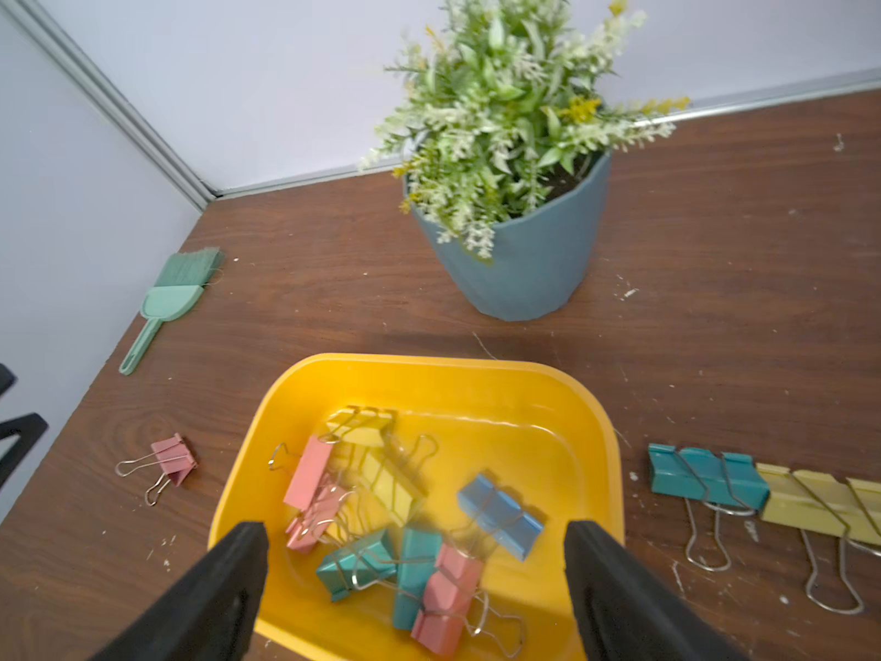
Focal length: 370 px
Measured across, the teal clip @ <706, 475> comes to three centimetres.
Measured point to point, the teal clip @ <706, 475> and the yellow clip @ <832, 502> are five centimetres apart.
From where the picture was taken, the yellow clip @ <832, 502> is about nineteen centimetres away.
